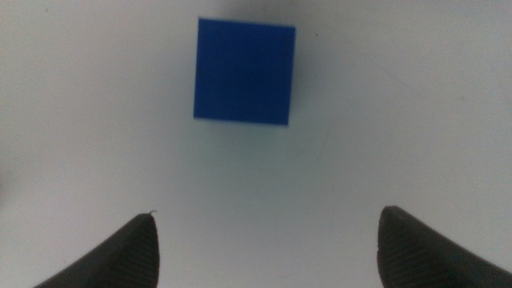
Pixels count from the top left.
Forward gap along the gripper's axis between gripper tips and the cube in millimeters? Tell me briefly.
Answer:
Roughly 80 mm.
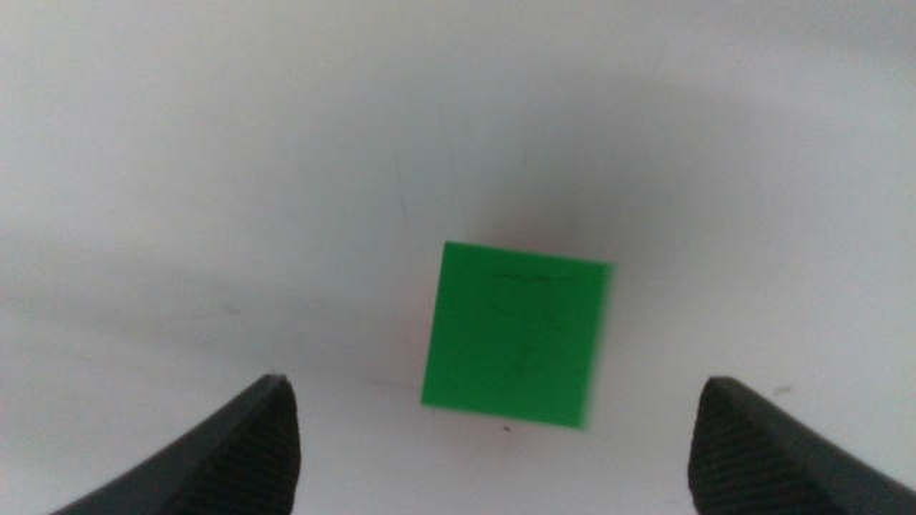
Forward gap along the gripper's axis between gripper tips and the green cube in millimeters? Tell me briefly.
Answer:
Roughly 73 mm.
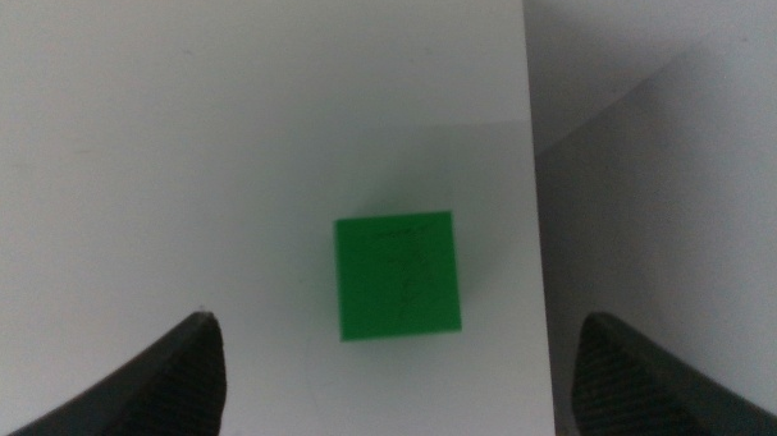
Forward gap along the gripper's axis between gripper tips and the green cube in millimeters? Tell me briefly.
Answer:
Roughly 110 mm.
